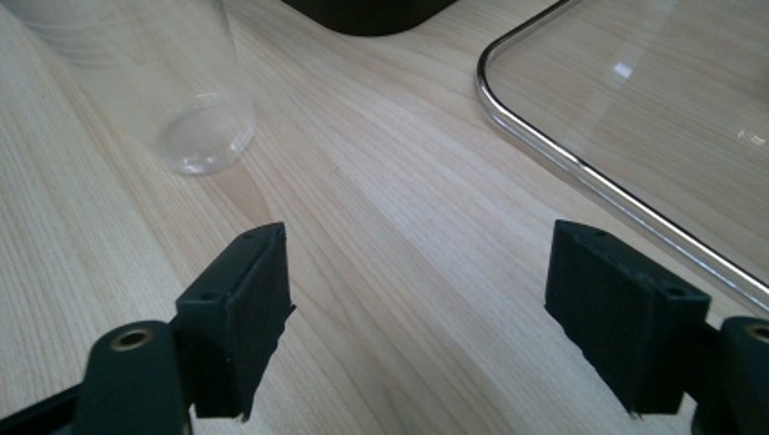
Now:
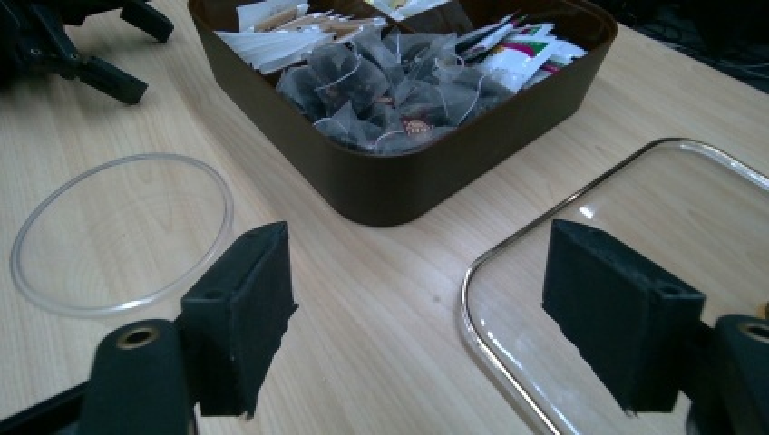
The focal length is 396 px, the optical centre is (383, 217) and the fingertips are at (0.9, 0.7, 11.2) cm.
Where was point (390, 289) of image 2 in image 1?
[401, 86]
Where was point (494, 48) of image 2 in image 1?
out of view
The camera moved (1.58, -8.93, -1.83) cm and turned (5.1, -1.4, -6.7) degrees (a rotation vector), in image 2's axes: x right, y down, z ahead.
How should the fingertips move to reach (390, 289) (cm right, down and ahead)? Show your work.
Match in image 1: (401, 86)
Lens distortion: small
Corrected for the turn = (401, 86) rotated by (-5.1, 1.4, 6.7) degrees = (423, 127)
Disparity in y = 127 - 289 = -162 px
Pixels from centre = 127 - 217 = -90 px
Depth = (focal length · move down - pixels from centre · move ahead) / disparity = (396 · (-8.93) - (-90) · (-1.83)) / (-162) = (-3536.28 - 164.7) / (-162) = -3700.98 / (-162) = 22.8 cm
Right of the camera = (x - centre x) · depth / focal length = (390 - 383) · 22.8 / 396 = 0.4 cm
Down from the camera = (y - centre y) · depth / focal length = (289 - 217) · 22.8 / 396 = 4.1 cm
Offset = (right, down, depth) - fingertips = (0.4, 4.1, 22.8) - (0.9, 0.7, 11.2) = (-0.5, 3.4, 11.6) cm
Would the fingertips close on that exact spot? no
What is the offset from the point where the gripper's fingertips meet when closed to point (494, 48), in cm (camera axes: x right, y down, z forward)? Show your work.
Match in image 1: out of view, so can't triangulate
Depth by eye ≈ 31.0 cm
Right of the camera ≈ 8.7 cm
Down from the camera ≈ -13.4 cm
Offset = (right, down, depth) - fingertips = (8.7, -13.4, 31.0) - (0.9, 0.7, 11.2) = (7.8, -14.1, 19.8) cm
Would the fingertips close on that exact spot? no
